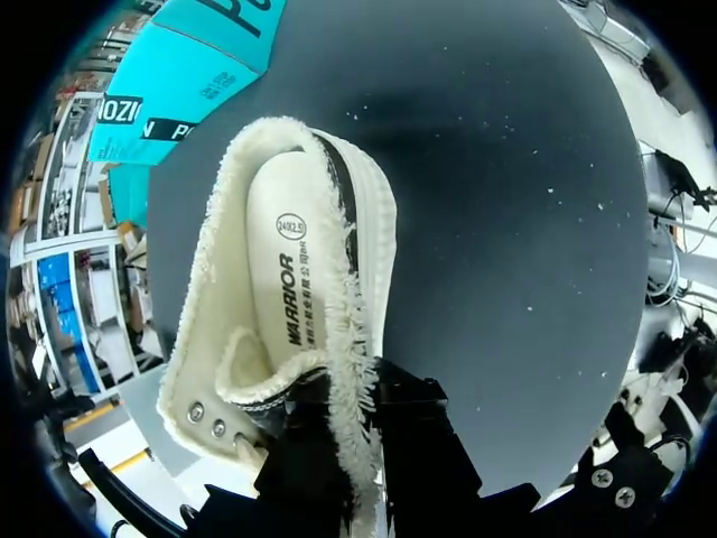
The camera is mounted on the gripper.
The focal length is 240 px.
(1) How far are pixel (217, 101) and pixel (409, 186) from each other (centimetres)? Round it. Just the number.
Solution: 25
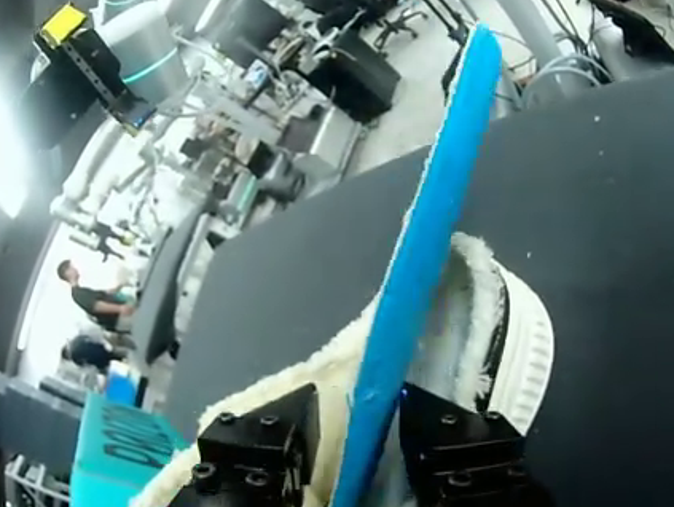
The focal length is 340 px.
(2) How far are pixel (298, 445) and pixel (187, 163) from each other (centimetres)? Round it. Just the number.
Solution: 391
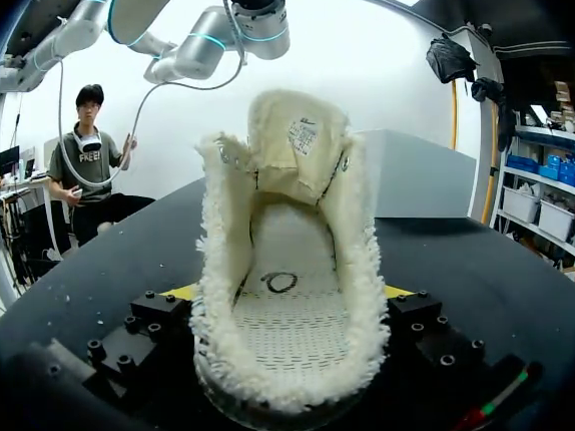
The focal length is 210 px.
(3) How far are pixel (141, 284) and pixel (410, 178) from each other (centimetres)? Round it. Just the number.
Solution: 38
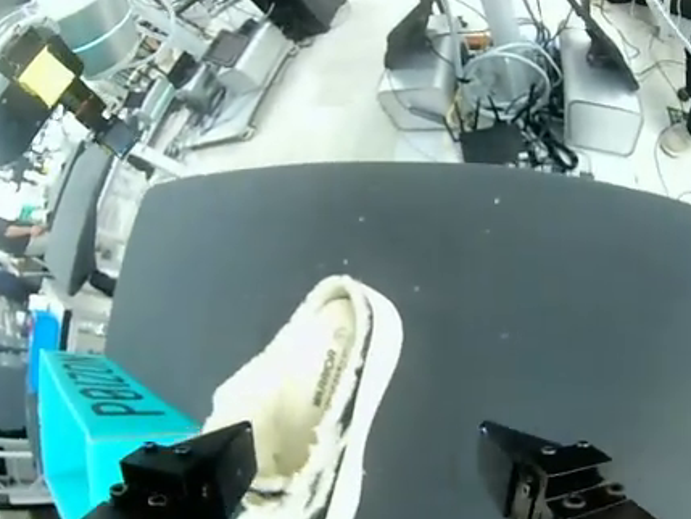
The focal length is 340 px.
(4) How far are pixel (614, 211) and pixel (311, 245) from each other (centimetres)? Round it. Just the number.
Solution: 28
